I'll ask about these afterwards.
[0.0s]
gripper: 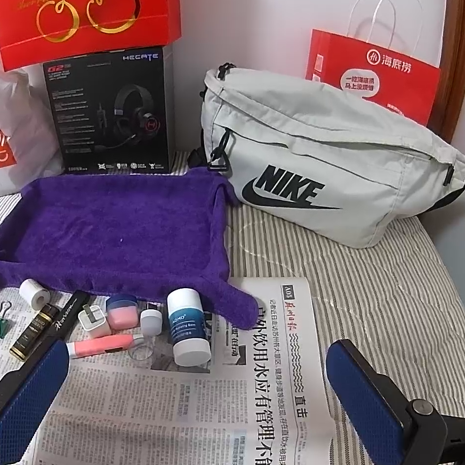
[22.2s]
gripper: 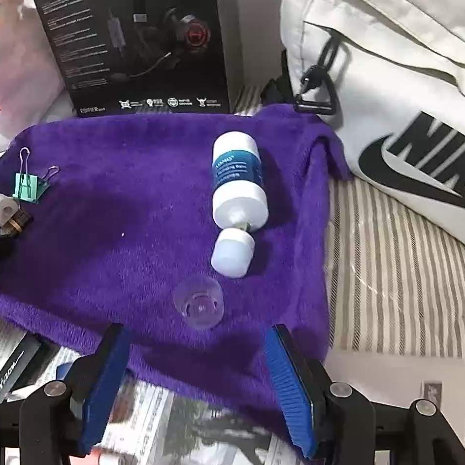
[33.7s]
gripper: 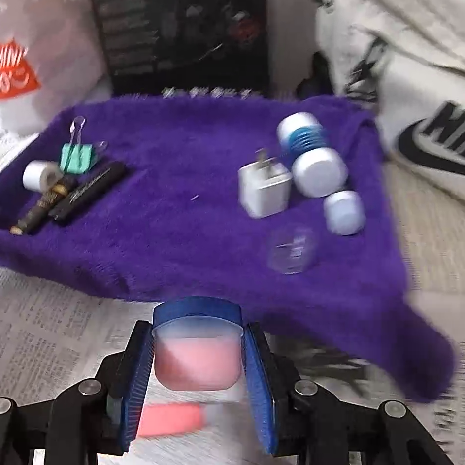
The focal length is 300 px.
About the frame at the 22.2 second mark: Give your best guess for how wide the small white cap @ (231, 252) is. ~23 millimeters
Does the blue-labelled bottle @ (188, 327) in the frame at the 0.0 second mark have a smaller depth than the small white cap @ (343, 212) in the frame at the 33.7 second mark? No
